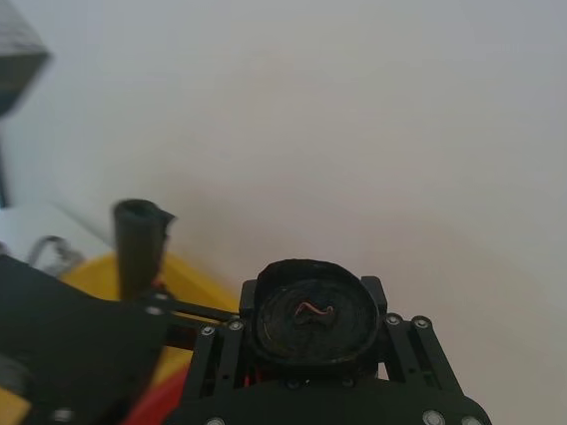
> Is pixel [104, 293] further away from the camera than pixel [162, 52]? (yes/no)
Yes.
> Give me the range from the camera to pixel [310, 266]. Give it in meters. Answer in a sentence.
Pixel [310, 266] has a depth from the camera of 0.152 meters.
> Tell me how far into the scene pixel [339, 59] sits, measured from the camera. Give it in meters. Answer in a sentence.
The estimated depth of pixel [339, 59] from the camera is 0.285 meters.
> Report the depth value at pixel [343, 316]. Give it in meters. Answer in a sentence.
Seen from the camera, pixel [343, 316] lies at a depth of 0.142 meters.
